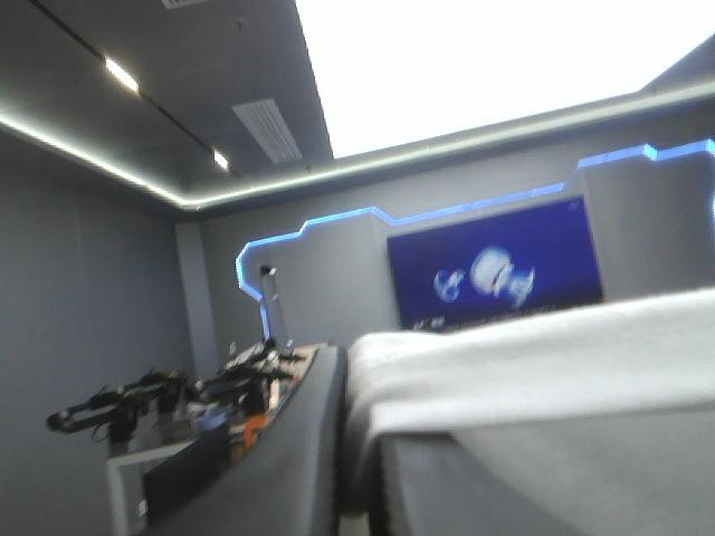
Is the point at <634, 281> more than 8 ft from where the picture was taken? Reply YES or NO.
YES

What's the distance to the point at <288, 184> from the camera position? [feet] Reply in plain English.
The camera's distance to the point at <288, 184> comes out to 16.3 ft.

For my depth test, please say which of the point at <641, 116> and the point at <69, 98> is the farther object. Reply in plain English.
Checking the point at <641, 116> against the point at <69, 98>, the farther from the camera turns out to be the point at <641, 116>.

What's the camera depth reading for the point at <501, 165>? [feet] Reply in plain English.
The point at <501, 165> lies at roughly 15.5 ft from the camera.

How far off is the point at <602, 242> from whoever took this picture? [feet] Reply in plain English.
The depth of the point at <602, 242> is 14.3 ft.

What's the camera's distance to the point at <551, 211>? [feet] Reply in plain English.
Measured from the camera, the point at <551, 211> is 14.8 ft away.

